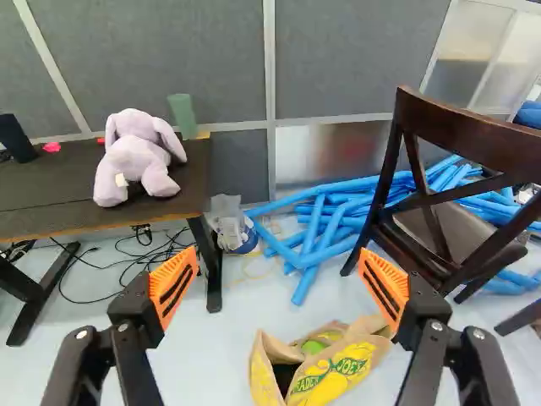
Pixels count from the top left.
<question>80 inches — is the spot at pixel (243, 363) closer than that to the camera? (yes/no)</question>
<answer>Yes</answer>
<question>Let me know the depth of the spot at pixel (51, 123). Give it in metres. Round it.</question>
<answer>Roughly 0.82 metres</answer>
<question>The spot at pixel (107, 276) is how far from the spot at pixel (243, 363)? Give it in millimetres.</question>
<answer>Roughly 884 millimetres</answer>
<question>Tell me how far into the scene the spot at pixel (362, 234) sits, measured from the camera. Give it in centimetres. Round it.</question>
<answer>Roughly 89 centimetres</answer>
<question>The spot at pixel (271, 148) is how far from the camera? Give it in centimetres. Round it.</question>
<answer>Roughly 112 centimetres</answer>
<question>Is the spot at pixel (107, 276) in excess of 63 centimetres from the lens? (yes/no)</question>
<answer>Yes</answer>
